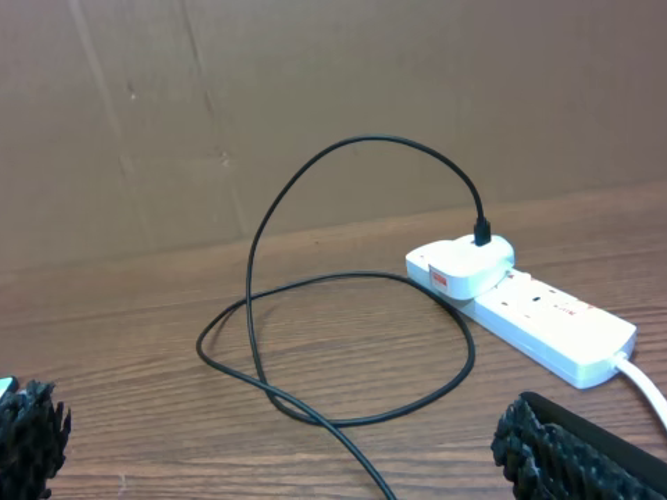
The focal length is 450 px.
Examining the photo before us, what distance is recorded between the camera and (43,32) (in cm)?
54.4

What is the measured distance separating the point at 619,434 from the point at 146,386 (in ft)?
1.169

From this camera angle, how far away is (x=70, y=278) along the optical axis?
0.627 meters

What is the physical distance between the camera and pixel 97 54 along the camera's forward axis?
0.555 metres

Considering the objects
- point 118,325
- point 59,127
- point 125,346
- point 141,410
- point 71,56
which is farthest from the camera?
point 59,127

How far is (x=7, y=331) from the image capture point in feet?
1.697

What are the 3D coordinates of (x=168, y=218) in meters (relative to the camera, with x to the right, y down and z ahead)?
(-0.244, -0.046, 0.646)

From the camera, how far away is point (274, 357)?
1.326 ft

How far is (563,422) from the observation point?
0.272 ft

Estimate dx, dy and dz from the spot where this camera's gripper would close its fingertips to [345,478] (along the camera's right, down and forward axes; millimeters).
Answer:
(16, 111, 193)

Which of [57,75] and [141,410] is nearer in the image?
[141,410]

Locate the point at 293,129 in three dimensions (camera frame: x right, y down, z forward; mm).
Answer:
(-53, -158, 592)

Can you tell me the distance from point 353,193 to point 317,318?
23.4 centimetres

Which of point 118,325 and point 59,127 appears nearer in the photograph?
point 118,325

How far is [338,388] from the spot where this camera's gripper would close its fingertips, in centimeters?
27.4

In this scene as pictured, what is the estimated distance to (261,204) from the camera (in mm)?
636

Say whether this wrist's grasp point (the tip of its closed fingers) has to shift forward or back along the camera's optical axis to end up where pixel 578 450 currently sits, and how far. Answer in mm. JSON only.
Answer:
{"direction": "back", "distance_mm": 17}

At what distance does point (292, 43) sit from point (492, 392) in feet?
1.466

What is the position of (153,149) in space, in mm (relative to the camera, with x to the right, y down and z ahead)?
(-250, -140, 605)

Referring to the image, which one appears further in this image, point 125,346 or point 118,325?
point 118,325

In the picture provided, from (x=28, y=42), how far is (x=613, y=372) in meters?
0.723

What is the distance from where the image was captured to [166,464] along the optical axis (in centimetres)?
31.3

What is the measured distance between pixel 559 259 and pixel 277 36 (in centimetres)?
40.7

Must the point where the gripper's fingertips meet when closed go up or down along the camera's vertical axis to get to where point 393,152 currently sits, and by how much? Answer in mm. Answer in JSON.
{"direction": "up", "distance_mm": 163}

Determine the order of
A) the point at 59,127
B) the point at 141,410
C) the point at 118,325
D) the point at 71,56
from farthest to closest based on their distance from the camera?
the point at 59,127 > the point at 71,56 > the point at 118,325 > the point at 141,410

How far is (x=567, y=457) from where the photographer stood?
8.1 cm

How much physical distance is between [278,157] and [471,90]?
0.257 meters
